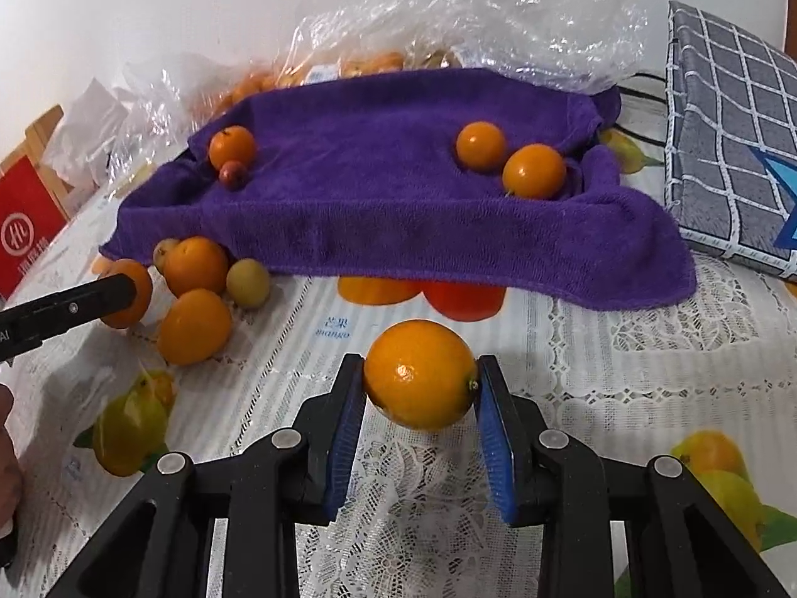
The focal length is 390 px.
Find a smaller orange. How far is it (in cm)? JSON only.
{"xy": [420, 374], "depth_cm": 10.4}
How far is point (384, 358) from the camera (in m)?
0.109
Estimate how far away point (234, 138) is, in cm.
28.0
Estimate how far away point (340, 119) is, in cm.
33.9
